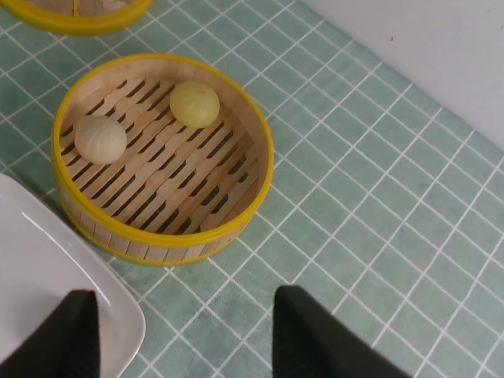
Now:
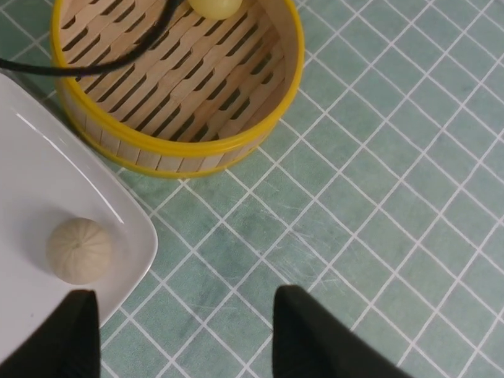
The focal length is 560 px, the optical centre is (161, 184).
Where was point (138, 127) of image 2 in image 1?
[127, 221]
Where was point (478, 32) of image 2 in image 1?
[430, 136]
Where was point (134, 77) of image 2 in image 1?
[124, 176]
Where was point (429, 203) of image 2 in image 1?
[395, 289]
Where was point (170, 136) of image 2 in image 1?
[156, 229]
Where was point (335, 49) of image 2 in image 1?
[303, 152]
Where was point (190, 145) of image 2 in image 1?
[174, 237]
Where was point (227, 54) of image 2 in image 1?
[207, 157]
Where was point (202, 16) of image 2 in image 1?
[184, 125]
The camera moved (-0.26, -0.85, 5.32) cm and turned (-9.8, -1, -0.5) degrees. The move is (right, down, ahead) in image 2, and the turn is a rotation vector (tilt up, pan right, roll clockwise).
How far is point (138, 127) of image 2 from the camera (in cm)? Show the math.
Match in image 1: (127, 221)
Lens distortion: small
Corrected for the turn = (127, 221) rotated by (9.8, 1, 0.5) degrees = (137, 125)
Shift in y = 125 − 127 = -2 px, too small to triangulate
Estimated depth ≈ 49.7 cm
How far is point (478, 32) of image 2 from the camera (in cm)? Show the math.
Match in image 1: (430, 136)
Lens distortion: small
Corrected for the turn = (430, 136) rotated by (9.8, 1, 0.5) degrees = (451, 39)
Shift in x = 451 − 478 = -27 px
Pixels from centre = 451 − 161 = 290 px
Depth = (focal length × move right − pixels from centre × move ahead) ÷ shift = (560 × (-0.26) − 290 × 5.32) ÷ (-27) = (-145.6 − 1542.8) ÷ (-27) = -1688.4 ÷ (-27) = 62.5 cm
